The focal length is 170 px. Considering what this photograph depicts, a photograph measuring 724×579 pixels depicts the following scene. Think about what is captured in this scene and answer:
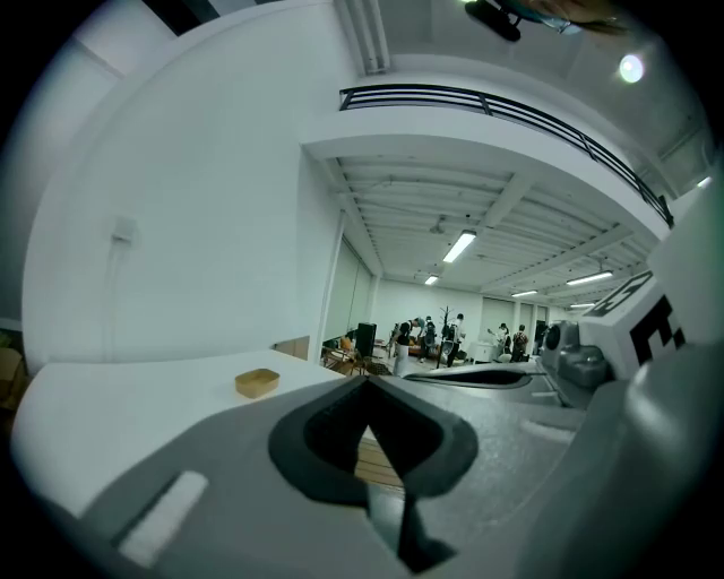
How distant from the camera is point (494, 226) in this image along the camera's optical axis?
5.685ft

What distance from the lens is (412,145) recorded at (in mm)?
968

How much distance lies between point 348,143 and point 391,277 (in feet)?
11.240

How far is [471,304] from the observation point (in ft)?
13.056

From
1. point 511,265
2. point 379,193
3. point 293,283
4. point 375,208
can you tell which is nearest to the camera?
point 293,283

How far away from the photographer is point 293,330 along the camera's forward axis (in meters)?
1.473

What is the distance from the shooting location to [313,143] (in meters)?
1.061

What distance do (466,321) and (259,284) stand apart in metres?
4.526

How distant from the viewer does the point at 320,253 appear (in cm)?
177.8

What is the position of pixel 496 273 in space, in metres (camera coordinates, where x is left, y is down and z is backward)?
(-3.213, -0.469, -3.524)

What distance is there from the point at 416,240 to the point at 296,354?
2.659 m

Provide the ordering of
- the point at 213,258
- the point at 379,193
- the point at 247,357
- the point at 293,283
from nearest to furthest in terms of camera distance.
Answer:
1. the point at 213,258
2. the point at 247,357
3. the point at 293,283
4. the point at 379,193

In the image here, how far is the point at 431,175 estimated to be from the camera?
1478mm

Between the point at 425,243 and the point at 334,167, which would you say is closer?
the point at 334,167

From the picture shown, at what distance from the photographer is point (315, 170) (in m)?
1.355

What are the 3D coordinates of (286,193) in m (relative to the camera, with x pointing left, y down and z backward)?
(0.566, -0.729, -1.098)

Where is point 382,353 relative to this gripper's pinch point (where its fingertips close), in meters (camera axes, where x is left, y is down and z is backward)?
(-0.474, 1.463, -3.966)

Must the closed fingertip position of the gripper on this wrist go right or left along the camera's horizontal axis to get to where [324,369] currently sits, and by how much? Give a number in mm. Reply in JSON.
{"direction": "left", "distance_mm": 213}

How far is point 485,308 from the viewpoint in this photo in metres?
4.030

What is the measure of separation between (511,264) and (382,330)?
328.9cm

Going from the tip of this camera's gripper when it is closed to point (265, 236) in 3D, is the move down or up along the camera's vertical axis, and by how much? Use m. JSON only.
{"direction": "up", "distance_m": 0.420}

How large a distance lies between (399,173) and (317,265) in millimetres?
1302

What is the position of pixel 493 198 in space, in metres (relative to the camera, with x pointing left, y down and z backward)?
(-1.446, -1.046, -1.483)

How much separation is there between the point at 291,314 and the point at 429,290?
3.546m

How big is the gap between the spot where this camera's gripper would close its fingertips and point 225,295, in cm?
102.2

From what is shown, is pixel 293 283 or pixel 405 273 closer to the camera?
pixel 293 283
